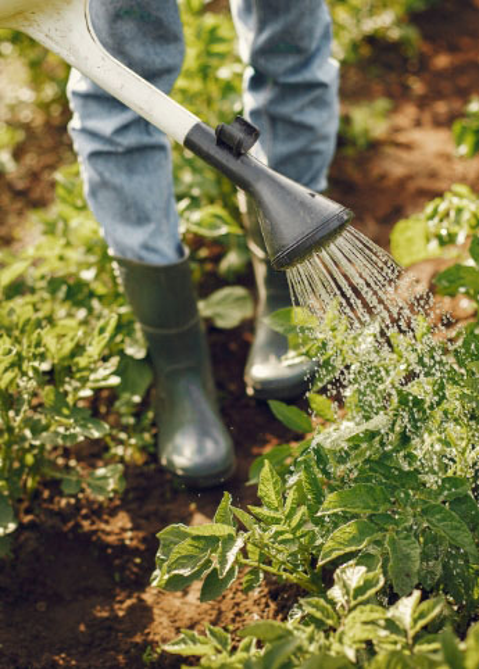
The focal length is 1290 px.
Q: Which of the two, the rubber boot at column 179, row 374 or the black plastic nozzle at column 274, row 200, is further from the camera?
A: The rubber boot.
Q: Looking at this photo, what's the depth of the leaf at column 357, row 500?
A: 122.5 cm.
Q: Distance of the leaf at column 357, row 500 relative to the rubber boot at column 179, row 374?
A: 52.0 cm.
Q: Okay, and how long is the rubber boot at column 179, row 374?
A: 29.0 cm.
